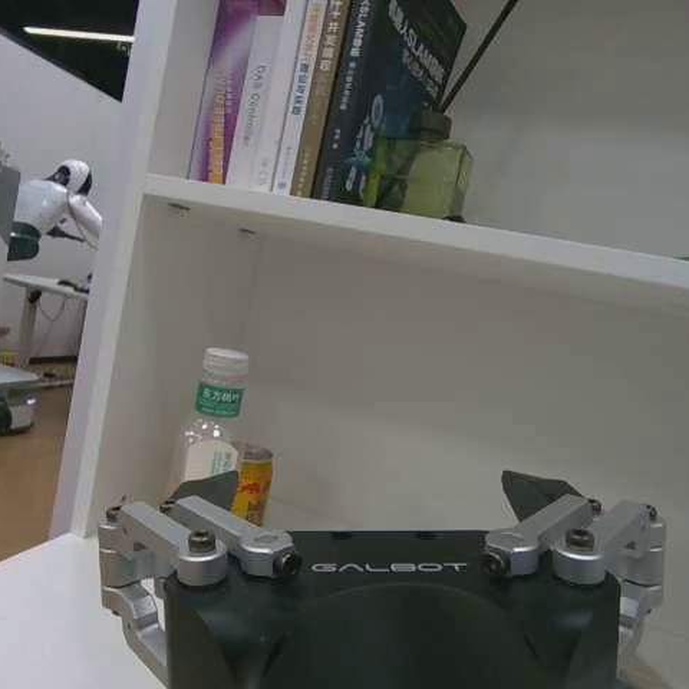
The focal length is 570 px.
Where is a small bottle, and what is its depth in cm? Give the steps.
Pixel: (421, 171)
Edge pixels: (374, 153), (470, 172)
Size in the image = √((470 − 374)² + (172 − 153)²) = 98 px
Actual size ≈ 9.3 cm
Depth = focal length × actual size / size in the image = 570 × 9.3 / 98 = 54.1 cm
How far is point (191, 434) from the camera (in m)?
0.50
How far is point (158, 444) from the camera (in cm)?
60.6
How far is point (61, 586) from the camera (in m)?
0.45
